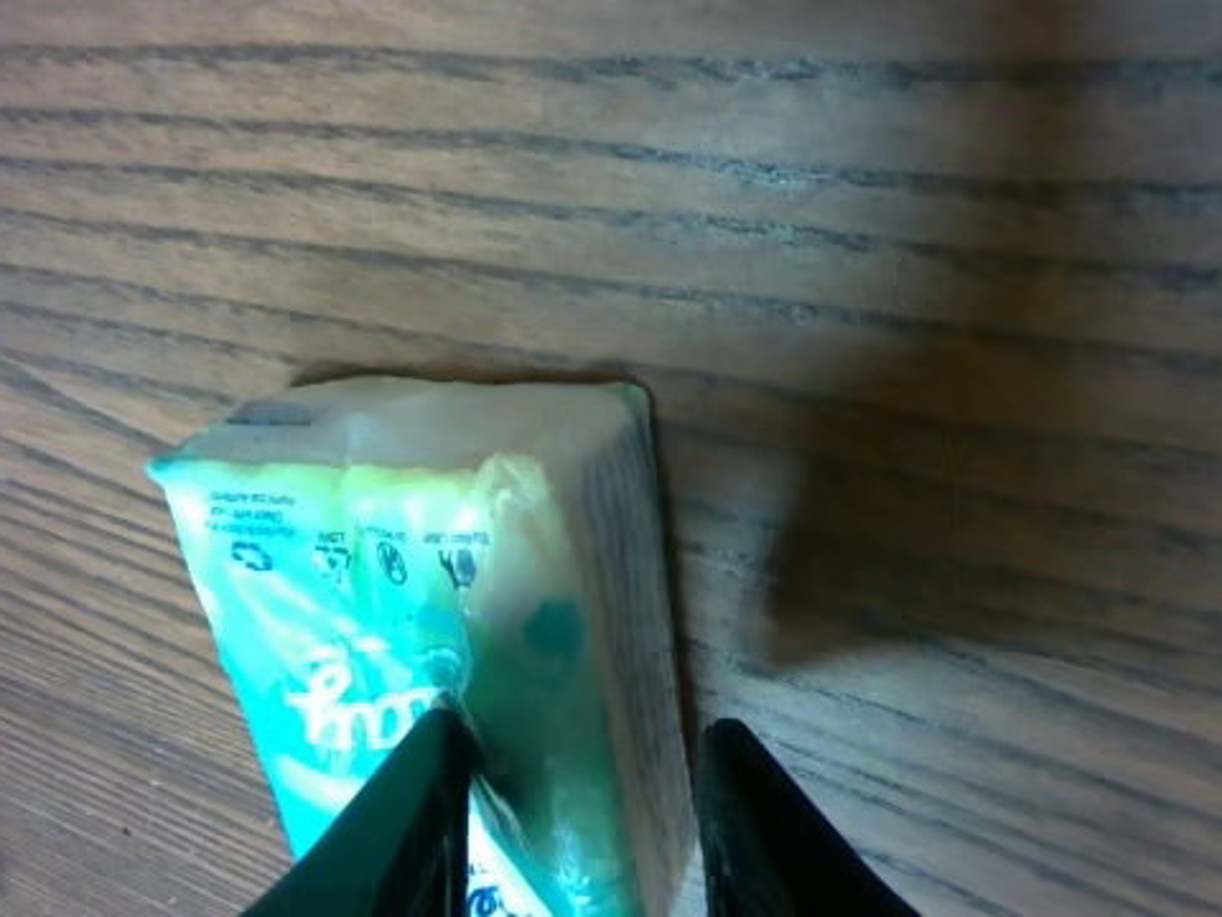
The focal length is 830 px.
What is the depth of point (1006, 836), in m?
0.10
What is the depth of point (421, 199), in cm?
9.3
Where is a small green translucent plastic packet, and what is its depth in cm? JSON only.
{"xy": [421, 518], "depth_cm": 8.0}
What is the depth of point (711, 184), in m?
0.08
